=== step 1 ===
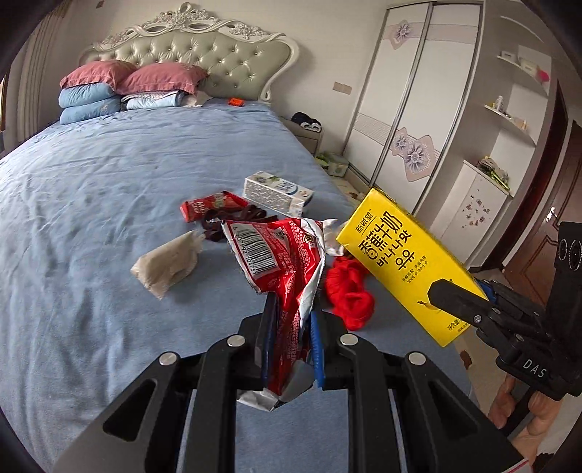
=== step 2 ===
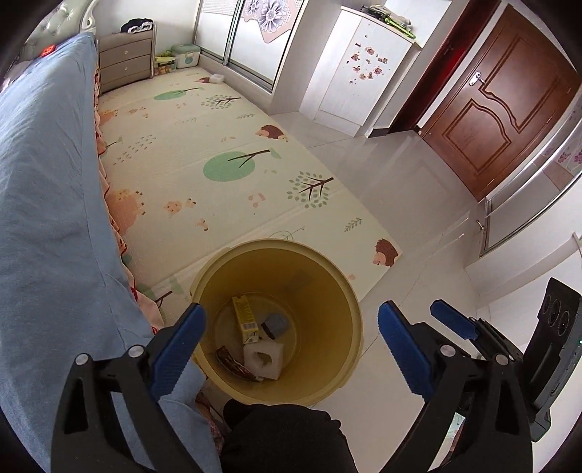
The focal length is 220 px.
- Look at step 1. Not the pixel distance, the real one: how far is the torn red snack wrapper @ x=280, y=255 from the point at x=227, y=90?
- 1.954 meters
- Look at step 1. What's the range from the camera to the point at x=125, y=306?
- Estimated at 0.170 meters.
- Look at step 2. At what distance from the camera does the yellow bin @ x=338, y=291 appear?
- Somewhere near 0.401 meters.
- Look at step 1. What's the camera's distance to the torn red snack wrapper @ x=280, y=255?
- Close to 0.113 meters.
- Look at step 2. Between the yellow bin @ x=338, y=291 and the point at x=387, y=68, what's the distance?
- Estimated: 1.134 meters.
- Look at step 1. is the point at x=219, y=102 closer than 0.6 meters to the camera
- no
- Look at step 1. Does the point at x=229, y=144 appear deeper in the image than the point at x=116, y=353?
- yes
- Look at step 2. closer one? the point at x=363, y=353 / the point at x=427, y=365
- The point at x=427, y=365 is in front.
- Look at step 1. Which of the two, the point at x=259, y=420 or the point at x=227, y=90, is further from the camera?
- The point at x=227, y=90.
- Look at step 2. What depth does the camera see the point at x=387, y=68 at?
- About 0.807 meters from the camera.
